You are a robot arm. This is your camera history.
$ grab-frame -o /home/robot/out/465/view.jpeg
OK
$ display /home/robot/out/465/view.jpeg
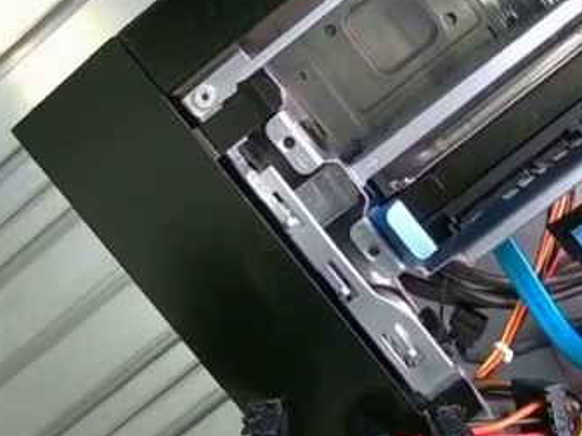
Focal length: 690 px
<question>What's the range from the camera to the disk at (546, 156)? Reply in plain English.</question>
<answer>It's roughly 0.182 m from the lens.</answer>
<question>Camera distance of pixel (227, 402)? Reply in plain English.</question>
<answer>Roughly 0.362 m.</answer>
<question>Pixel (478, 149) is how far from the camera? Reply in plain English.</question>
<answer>Pixel (478, 149) sits about 0.183 m away.</answer>
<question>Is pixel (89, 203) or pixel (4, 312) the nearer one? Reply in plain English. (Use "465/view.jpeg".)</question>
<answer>That would be pixel (89, 203).</answer>
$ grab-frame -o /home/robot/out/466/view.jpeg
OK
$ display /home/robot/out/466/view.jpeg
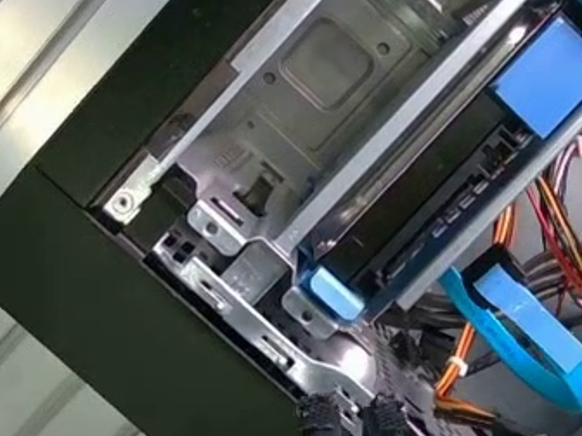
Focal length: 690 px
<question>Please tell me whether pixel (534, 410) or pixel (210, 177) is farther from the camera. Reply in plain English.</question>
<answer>Pixel (534, 410).</answer>
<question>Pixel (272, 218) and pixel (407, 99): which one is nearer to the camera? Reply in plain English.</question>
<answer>The nearer one is pixel (407, 99).</answer>
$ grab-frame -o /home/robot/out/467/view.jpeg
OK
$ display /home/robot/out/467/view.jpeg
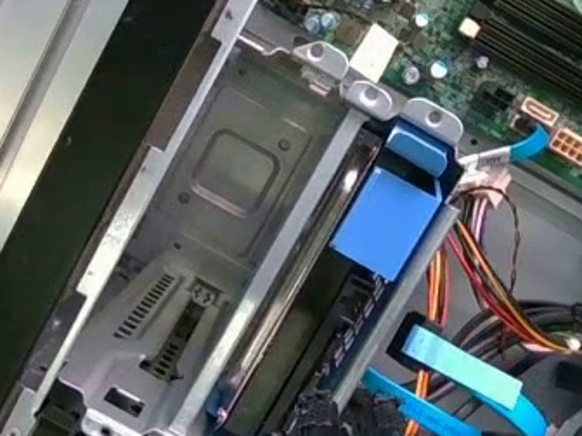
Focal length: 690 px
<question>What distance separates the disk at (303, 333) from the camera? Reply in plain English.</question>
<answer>Estimated at 0.202 m.</answer>
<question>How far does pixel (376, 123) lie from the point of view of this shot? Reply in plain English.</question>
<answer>I'd say 0.189 m.</answer>
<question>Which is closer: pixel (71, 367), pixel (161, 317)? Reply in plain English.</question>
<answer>pixel (71, 367)</answer>
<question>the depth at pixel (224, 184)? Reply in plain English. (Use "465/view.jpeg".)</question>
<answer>Pixel (224, 184) sits about 0.166 m away.</answer>
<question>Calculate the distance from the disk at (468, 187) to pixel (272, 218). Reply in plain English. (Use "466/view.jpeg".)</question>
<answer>Approximately 0.066 m.</answer>
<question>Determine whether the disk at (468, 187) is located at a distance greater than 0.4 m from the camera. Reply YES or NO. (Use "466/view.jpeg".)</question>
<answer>NO</answer>
